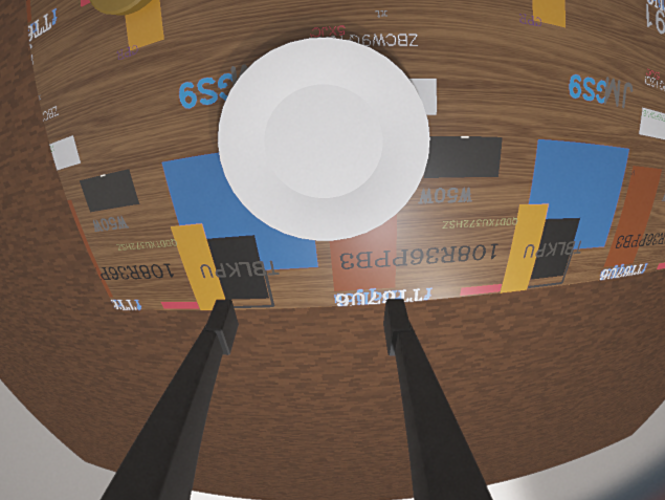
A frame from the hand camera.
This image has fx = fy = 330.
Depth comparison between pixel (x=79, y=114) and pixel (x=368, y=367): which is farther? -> pixel (x=368, y=367)
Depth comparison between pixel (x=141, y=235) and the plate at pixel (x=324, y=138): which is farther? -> pixel (x=141, y=235)
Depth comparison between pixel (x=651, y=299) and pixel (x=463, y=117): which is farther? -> pixel (x=651, y=299)
